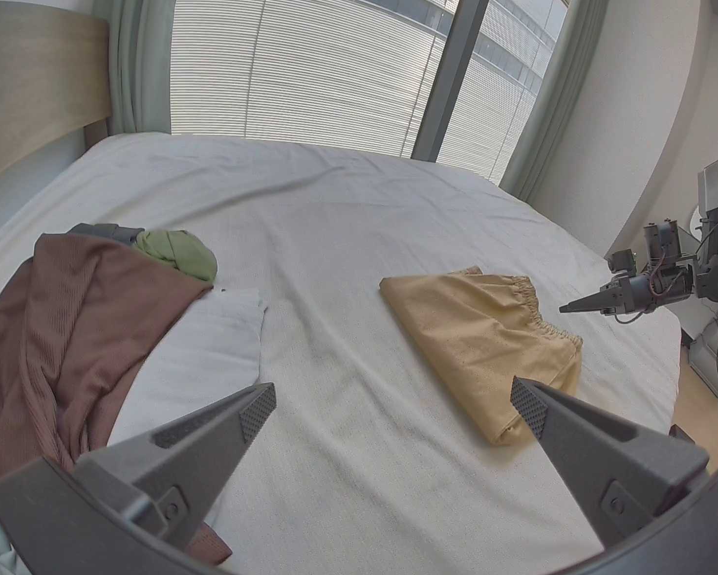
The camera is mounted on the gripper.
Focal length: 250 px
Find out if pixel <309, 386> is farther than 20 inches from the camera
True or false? false
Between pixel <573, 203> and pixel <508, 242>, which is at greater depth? pixel <573, 203>
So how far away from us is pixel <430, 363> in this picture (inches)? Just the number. 11.4
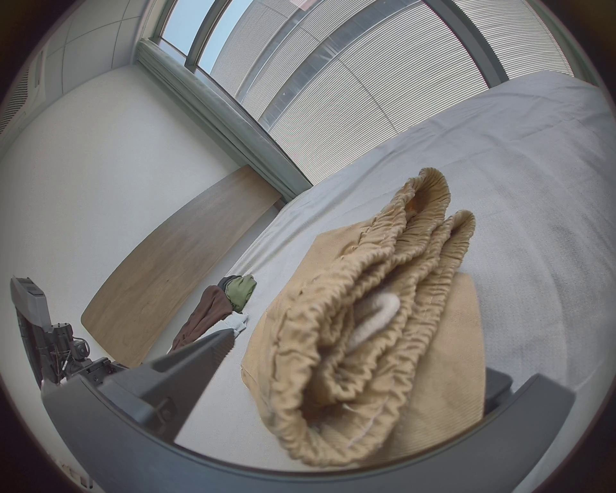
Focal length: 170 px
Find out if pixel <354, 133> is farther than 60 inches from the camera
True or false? false
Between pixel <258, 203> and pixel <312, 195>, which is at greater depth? pixel <258, 203>
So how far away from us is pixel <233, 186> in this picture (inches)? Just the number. 43.0
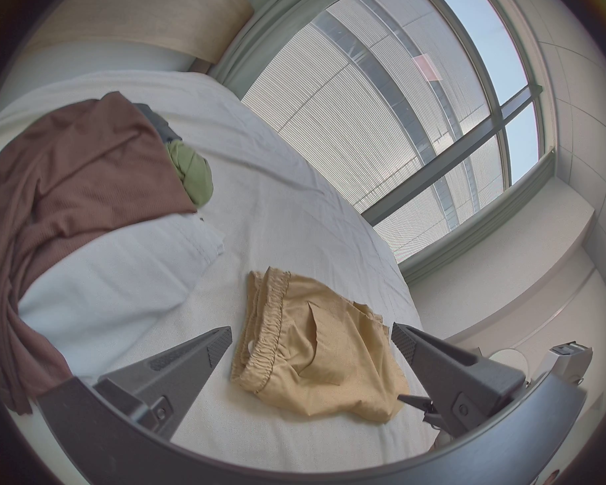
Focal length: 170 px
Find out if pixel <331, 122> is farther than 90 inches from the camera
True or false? false
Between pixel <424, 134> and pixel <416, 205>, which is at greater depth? pixel <416, 205>
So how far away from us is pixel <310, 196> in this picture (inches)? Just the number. 25.3
